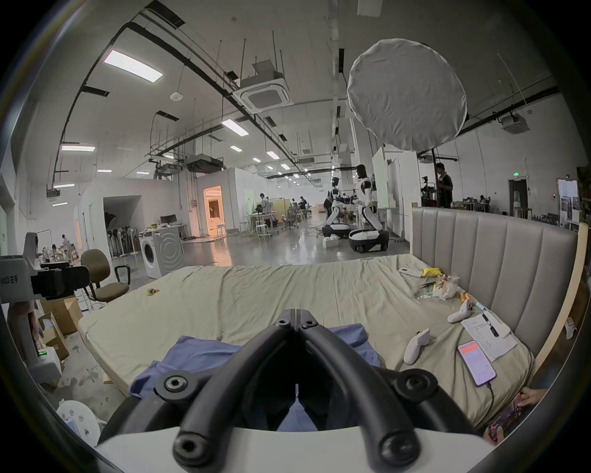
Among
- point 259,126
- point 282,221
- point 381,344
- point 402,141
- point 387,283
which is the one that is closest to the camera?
point 381,344

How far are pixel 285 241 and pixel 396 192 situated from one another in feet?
10.25

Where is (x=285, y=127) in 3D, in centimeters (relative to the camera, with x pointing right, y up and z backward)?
(-47.7, 517.1, -725.6)

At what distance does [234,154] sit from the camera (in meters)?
7.54

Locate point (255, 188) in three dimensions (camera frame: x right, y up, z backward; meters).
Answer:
(-1.874, 2.241, -7.873)

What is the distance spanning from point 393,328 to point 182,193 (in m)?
8.87

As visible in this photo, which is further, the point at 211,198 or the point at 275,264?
the point at 211,198

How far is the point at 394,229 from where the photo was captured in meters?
3.82

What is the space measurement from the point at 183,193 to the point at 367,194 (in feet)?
25.54

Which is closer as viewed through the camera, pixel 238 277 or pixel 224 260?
pixel 238 277

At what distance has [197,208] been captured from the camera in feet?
24.08

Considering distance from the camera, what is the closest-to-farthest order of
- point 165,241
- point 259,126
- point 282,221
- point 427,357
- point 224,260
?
point 427,357, point 165,241, point 224,260, point 259,126, point 282,221

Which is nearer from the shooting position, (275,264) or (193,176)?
(275,264)

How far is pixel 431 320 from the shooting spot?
441 mm

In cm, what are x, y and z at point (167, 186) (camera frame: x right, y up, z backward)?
(-585.2, 227.1, -634.9)

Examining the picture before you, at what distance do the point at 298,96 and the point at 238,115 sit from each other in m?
2.55

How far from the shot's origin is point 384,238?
9.051 feet

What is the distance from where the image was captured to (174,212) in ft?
22.28

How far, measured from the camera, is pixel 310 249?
146.01 inches

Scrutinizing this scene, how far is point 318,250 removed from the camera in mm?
3500

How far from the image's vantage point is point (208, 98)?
4.26 metres

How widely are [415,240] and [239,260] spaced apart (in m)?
3.21

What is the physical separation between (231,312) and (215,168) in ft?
25.87
